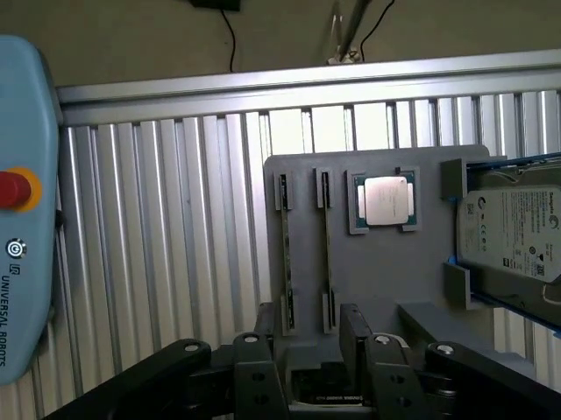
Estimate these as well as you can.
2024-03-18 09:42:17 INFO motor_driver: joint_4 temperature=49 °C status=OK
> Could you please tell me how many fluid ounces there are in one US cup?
There are 8 US fluid ounces in one US cup.
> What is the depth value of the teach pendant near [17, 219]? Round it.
Roughly 28 centimeters.
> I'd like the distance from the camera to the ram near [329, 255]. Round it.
Roughly 31 centimeters.
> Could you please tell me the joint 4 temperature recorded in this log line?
The recorded temperature of joint 4 is 49 °C.
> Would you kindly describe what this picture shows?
A black gripper reaches over a grey fixture holding computer parts on a ribbed metal surface, with a blue device bearing a red button at the left.
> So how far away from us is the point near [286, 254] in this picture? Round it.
Roughly 31 centimeters.
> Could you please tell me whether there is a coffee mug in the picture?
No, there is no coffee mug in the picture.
